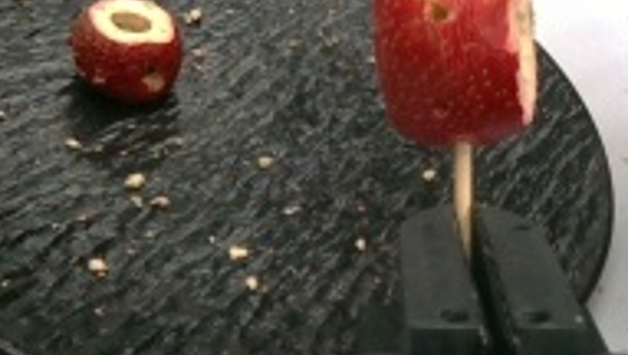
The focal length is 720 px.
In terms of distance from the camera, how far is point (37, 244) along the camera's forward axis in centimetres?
16.9

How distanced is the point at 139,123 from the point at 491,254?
0.141m

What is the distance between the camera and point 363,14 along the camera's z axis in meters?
0.266

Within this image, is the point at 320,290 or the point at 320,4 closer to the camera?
the point at 320,290

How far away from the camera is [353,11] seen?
266mm

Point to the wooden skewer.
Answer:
(458, 182)

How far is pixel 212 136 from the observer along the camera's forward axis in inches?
8.39

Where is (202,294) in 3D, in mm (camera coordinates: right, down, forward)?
(-26, 28, 171)

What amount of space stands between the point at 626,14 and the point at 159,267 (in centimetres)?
26.8

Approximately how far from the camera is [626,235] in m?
0.230

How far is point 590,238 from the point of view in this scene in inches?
7.66

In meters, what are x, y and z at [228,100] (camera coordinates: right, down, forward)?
(-0.025, -0.023, 0.225)

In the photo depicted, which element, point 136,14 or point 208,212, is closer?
point 208,212

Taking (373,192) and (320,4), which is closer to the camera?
(373,192)

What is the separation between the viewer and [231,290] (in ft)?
0.568

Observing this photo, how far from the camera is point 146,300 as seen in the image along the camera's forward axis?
16.4 cm

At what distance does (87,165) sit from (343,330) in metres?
0.080
